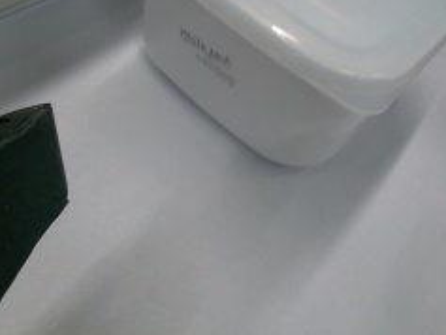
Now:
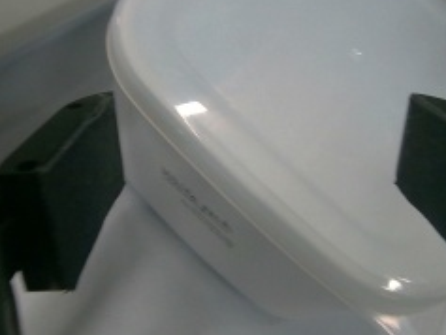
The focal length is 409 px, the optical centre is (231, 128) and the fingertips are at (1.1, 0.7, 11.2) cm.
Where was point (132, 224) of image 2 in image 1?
[152, 95]
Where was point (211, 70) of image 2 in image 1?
out of view
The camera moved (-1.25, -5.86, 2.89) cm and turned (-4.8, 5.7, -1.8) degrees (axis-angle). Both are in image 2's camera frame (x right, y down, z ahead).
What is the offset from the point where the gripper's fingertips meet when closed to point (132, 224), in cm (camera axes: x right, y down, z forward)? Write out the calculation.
In image 1: (152, 95)
Lens distortion: small
With the camera's turn undone = (152, 95) rotated by (4.8, -5.7, 1.8) degrees = (109, 56)
Shift in y = 56 - 224 = -168 px
Pixels from centre = 56 - 128 = -72 px
Depth = (focal length * move down - pixels from centre * move ahead) / shift = (409 * (-5.86) - (-72) * 2.89) / (-168) = (-2396.74 - (-208.08)) / (-168) = -2188.66 / (-168) = 13.0 cm
Right of the camera = (x - centre x) * depth / focal length = (132 - 231) * 13.0 / 409 = -3.1 cm
Down from the camera = (y - centre y) * depth / focal length = (224 - 128) * 13.0 / 409 = 3.1 cm
From the fingertips = (right, down, depth) - fingertips = (-3.1, 3.1, 13.0) - (1.1, 0.7, 11.2) = (-4.2, 2.4, 1.8) cm
Between the fingers? no
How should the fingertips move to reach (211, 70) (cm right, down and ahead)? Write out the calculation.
In image 1: out of view, so can't triangulate
Estimated depth ≈ 9.2 cm
Right of the camera = (x - centre x) * depth / focal length = (211 - 231) * 9.2 / 409 = -0.4 cm
Down from the camera = (y - centre y) * depth / focal length = (70 - 128) * 9.2 / 409 = -1.3 cm
From the fingertips = (right, down, depth) - fingertips = (-0.4, -1.3, 9.2) - (1.1, 0.7, 11.2) = (-1.5, -2.0, -2.0) cm
Between the fingers? no
